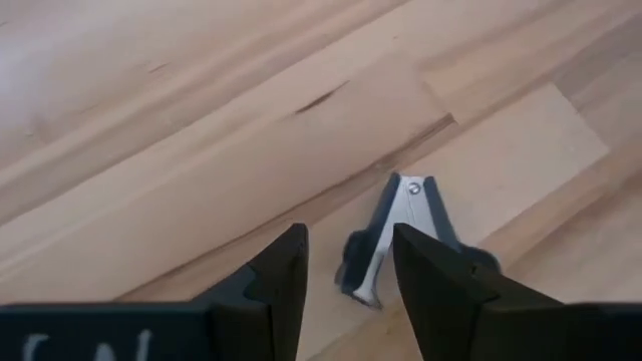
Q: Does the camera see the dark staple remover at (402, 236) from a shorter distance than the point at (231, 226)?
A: yes
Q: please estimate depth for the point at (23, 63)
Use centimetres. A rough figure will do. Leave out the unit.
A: 15
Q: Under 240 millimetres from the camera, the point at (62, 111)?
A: yes
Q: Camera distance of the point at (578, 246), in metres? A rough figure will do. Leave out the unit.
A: 0.14
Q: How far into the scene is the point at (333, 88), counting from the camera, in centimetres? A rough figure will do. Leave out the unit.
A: 15
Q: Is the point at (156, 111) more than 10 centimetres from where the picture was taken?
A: yes
